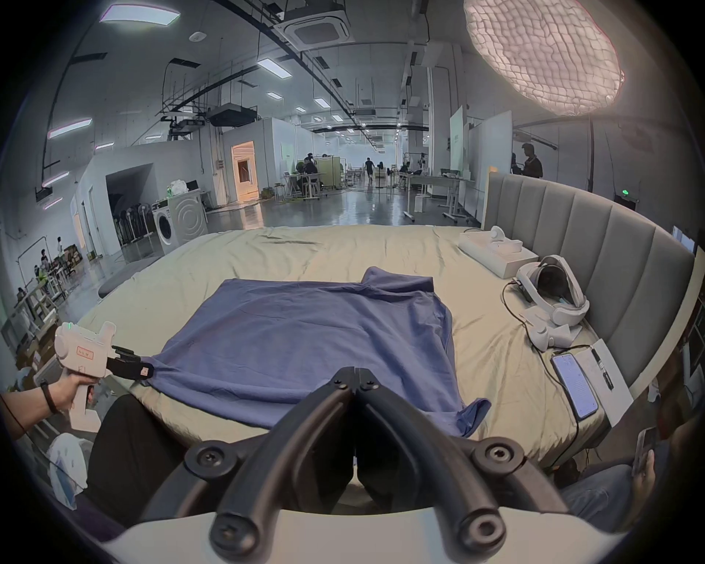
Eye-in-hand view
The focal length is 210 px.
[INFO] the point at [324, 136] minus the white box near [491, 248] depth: 5.55 meters.
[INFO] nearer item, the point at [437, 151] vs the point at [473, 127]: The point at [473, 127].
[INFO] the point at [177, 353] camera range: 0.34 meters.
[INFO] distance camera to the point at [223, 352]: 0.37 meters.
